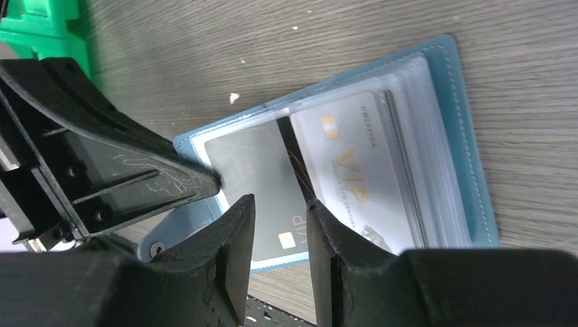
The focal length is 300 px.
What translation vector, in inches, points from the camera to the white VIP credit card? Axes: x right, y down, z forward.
(1.0, -0.7, 5.4)
